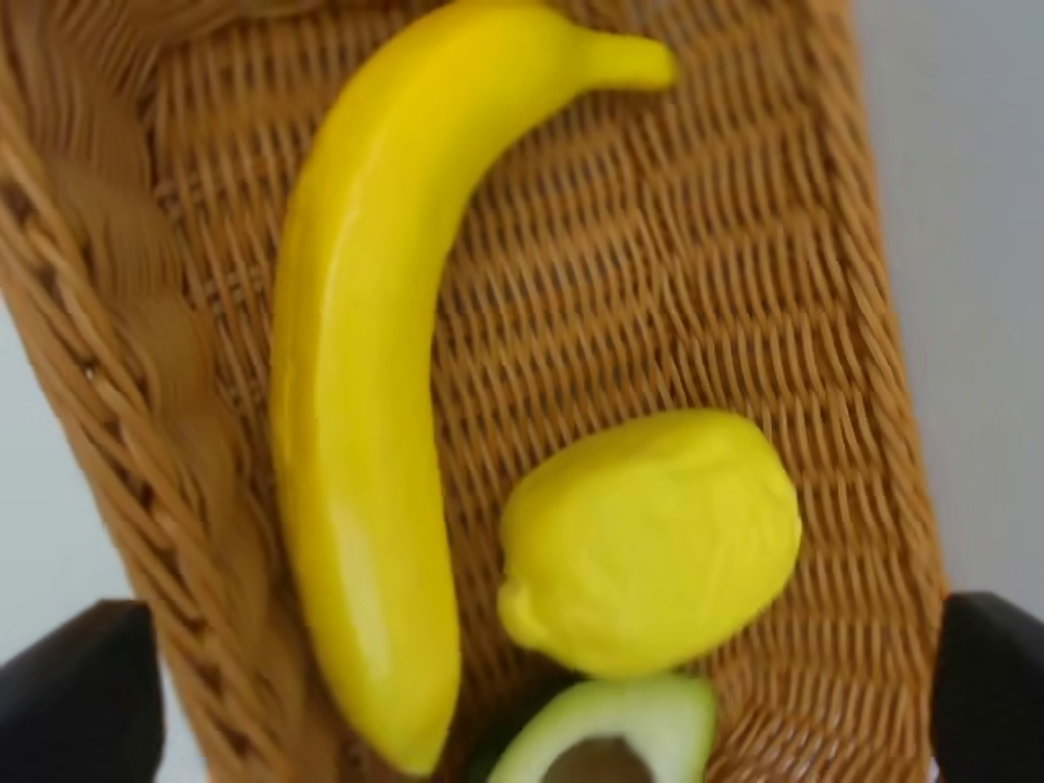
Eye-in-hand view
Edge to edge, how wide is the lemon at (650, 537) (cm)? Best guess: 7 centimetres.
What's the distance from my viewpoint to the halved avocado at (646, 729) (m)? 0.25 metres or so.
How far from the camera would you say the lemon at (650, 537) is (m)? That's 0.22 metres.
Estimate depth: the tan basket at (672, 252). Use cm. Close to 28 centimetres.
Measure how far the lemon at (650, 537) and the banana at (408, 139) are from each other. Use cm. Somewhere around 10 centimetres.
